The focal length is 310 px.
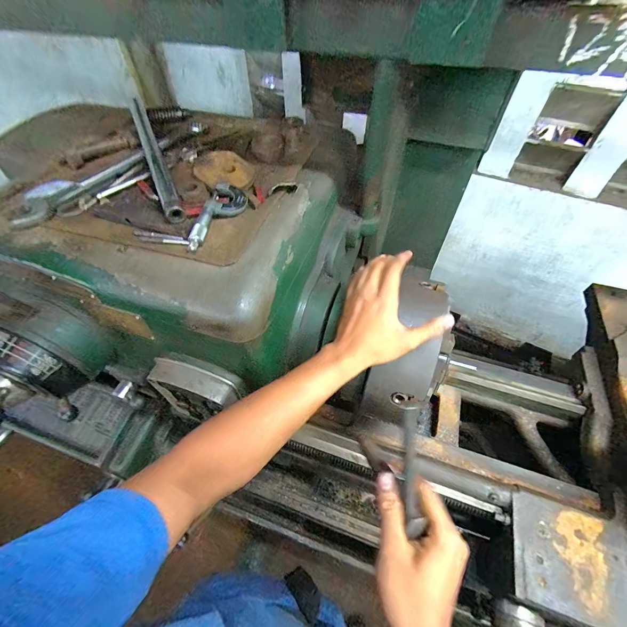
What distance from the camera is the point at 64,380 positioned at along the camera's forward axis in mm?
444

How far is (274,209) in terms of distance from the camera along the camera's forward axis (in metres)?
0.442

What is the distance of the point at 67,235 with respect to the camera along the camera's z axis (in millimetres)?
399

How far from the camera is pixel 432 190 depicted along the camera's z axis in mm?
1049

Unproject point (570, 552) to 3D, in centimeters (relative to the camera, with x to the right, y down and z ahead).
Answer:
(38.8, 36.2, 46.3)

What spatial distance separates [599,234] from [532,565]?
1300 mm

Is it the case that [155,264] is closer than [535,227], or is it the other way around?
[155,264]

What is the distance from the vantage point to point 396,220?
1.130 meters

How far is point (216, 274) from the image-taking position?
1.198ft

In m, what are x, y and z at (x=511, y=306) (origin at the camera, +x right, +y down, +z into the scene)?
(1.022, -0.037, 1.579)

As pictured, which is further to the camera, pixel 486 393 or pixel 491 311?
pixel 491 311

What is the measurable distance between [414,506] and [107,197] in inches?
22.33

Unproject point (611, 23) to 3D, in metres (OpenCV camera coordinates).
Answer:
(0.294, -0.286, 0.302)

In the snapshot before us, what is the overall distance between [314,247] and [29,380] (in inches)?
17.16

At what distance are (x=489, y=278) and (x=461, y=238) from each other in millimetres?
273

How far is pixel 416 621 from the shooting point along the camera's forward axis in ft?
0.801

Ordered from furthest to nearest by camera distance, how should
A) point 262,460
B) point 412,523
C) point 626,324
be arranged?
point 626,324, point 262,460, point 412,523

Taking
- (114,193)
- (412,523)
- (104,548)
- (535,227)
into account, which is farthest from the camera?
(535,227)

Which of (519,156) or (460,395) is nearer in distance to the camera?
(460,395)

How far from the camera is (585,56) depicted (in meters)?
0.323

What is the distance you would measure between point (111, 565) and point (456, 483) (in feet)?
1.665

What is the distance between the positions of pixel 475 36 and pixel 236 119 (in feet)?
1.549

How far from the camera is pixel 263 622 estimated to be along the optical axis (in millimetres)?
306
